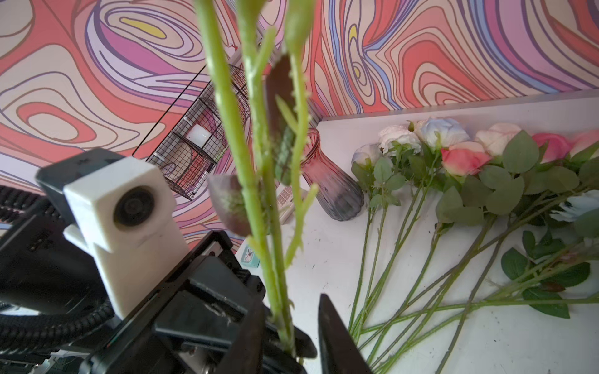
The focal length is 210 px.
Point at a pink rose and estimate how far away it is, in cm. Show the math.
Position in the image: (465, 157)
Opposite edges: (464, 141), (468, 174)
Apparent size = √((468 − 464)² + (174 − 141)²) = 33 px
Real size ≈ 5.7 cm
Distance from the camera = focal length × real size ÷ apparent size = 210 × 5.7 ÷ 33 = 36.3 cm
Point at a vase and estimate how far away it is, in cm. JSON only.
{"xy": [340, 196], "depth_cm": 47.2}
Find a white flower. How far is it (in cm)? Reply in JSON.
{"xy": [396, 133], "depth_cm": 46.8}
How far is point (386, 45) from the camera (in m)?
0.523
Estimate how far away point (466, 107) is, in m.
0.497
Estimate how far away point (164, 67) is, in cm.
60.4
